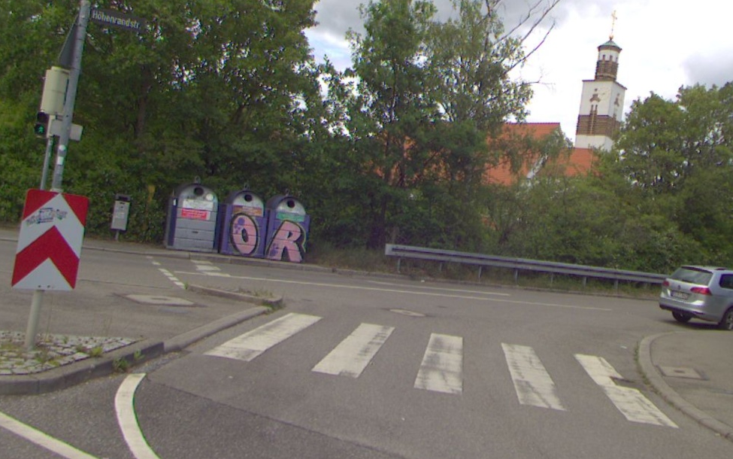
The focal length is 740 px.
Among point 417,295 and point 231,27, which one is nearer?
point 417,295

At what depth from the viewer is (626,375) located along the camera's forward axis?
9.51 metres

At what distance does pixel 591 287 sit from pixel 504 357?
1473 cm

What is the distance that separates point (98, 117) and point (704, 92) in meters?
21.3

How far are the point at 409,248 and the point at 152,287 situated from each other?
378 inches

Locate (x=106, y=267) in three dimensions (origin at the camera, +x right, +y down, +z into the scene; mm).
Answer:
(-4875, 689, 14640)

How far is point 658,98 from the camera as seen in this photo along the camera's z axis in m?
28.3

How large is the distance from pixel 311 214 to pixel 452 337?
11060mm

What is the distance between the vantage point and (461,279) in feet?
69.0

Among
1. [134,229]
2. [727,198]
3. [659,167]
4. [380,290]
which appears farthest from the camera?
[727,198]

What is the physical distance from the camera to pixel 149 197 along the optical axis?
1993 centimetres

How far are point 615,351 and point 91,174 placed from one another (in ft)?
44.2

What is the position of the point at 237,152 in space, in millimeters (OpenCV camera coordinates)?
(-3582, -2093, 21286)

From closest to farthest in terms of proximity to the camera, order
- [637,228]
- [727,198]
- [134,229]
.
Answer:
[134,229], [637,228], [727,198]

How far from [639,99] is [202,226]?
19.0m

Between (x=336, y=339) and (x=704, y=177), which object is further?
(x=704, y=177)

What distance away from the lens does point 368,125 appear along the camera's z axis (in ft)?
67.5

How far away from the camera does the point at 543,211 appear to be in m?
25.9

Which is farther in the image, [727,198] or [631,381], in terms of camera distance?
[727,198]

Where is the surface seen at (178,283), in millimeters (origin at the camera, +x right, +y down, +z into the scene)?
(-3290, 909, 13588)

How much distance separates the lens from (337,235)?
73.5 ft

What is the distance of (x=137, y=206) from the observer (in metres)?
19.8

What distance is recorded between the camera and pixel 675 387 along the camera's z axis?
883 centimetres
